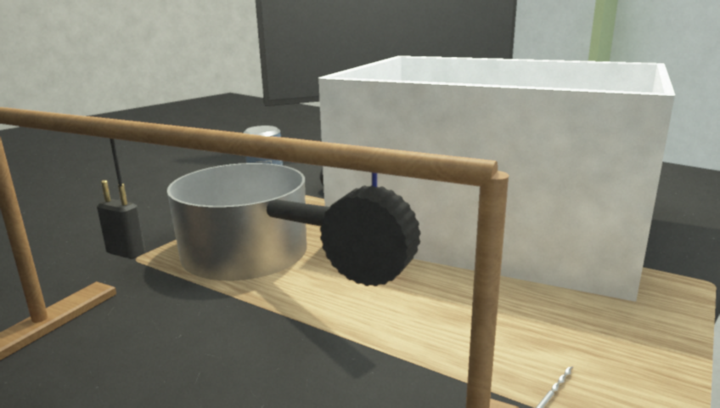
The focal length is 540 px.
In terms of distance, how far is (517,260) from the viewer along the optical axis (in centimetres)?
62.1

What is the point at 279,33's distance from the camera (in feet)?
3.185

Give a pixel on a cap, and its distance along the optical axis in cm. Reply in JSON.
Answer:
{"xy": [370, 235], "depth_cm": 30.5}

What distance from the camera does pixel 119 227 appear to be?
1.407 ft

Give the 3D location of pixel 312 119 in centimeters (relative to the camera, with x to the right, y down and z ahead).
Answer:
(-13.2, -23.3, 148.2)

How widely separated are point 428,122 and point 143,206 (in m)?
0.513

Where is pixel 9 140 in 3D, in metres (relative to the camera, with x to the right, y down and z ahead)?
(-0.861, -0.155, 1.322)

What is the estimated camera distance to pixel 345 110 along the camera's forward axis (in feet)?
2.146

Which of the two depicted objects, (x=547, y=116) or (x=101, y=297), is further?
(x=101, y=297)

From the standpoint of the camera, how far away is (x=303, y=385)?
464mm

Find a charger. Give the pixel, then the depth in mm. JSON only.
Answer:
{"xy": [120, 225], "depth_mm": 427}

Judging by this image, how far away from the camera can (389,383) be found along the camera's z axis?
46.3cm

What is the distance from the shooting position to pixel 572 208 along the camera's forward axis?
1.883 ft

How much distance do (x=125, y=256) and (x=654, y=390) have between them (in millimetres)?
451

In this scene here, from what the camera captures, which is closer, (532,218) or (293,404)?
(293,404)

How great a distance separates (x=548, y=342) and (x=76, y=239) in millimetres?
636

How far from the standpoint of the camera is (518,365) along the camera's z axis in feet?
1.584

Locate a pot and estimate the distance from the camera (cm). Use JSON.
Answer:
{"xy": [244, 227], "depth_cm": 61.5}

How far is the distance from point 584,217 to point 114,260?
573 millimetres

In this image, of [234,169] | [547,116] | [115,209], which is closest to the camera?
[115,209]
